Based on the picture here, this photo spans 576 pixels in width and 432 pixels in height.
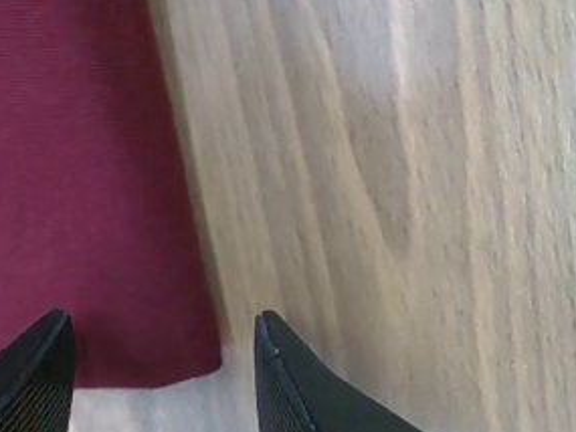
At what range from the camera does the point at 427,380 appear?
0.158m

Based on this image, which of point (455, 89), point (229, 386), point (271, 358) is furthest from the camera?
point (229, 386)

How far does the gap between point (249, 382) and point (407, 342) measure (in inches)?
1.33

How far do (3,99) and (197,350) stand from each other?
6.5 cm

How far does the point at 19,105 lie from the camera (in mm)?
157

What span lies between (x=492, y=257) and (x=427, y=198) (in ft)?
0.052

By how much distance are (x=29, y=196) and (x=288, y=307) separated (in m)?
0.058

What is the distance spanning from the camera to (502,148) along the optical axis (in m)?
0.146

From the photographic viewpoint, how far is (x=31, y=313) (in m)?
0.167

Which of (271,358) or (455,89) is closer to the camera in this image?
(271,358)

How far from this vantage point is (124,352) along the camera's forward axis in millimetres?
165

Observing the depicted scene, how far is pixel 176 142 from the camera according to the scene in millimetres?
156

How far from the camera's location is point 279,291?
15.9 centimetres

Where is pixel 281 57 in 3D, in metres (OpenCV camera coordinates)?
(-0.001, -0.030, 0.150)

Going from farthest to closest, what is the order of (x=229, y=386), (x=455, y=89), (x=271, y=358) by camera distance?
(x=229, y=386) → (x=455, y=89) → (x=271, y=358)

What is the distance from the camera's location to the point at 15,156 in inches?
6.28

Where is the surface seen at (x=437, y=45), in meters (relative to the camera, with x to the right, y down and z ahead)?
(0.026, -0.030, 0.144)

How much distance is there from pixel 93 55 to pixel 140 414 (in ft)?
0.256

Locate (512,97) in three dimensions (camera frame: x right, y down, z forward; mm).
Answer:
(39, -21, 144)

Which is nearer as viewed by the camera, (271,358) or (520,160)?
(271,358)

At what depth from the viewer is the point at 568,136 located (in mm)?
144

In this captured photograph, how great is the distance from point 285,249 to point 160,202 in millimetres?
27
